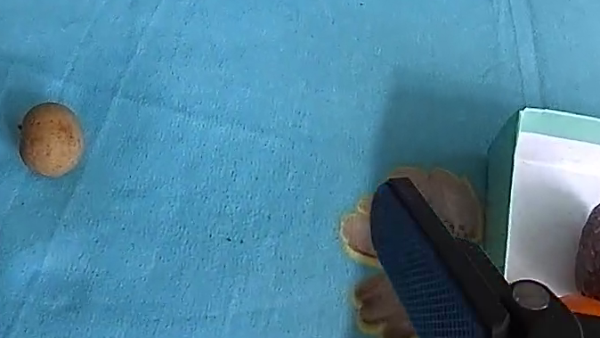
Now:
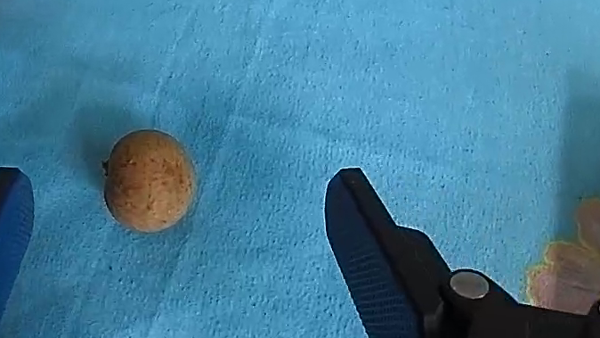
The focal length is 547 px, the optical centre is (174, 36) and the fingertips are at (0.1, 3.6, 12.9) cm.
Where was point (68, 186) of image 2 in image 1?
out of view
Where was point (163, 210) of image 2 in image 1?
[58, 157]
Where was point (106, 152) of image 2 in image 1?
[21, 117]
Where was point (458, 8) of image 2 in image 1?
[301, 20]
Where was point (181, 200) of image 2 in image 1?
[71, 151]
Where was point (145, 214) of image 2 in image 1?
[45, 159]
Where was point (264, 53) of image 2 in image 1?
[143, 53]
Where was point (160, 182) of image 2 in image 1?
[55, 136]
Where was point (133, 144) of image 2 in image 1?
[38, 111]
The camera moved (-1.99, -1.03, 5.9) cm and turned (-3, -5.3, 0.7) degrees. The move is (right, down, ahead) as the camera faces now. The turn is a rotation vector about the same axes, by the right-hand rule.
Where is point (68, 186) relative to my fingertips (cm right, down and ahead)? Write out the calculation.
In image 1: out of view, so can't triangulate
Depth ≈ 15.1 cm
Right of the camera ≈ -3.1 cm
Down from the camera ≈ 4.3 cm
Offset = (right, down, depth) - fingertips = (-3.1, 4.3, 15.1) - (0.1, 3.6, 12.9) = (-3.2, 0.7, 2.2) cm
If I closed now, would that point be between the fingertips? no
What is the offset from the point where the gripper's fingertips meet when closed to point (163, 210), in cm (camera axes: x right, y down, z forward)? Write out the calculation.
In image 1: (58, 157)
Lens distortion: small
Corrected for the turn = (58, 157) rotated by (3, 5.3, -0.7) degrees = (112, 127)
Parallax in y = 127 - 210 = -83 px
Pixels from centre = 127 - 36 = 91 px
Depth = (focal length · move down - pixels from centre · move ahead) / parallax = (547 · (-1.03) - 91 · 5.9) / (-83) = (-563.41 - 536.9) / (-83) = -1100.31 / (-83) = 13.3 cm
Right of the camera ≈ -0.3 cm
Down from the camera ≈ 4.4 cm
Offset = (right, down, depth) - fingertips = (-0.3, 4.4, 13.3) - (0.1, 3.6, 12.9) = (-0.4, 0.8, 0.4) cm
If I closed now, would that point be between the fingertips? yes
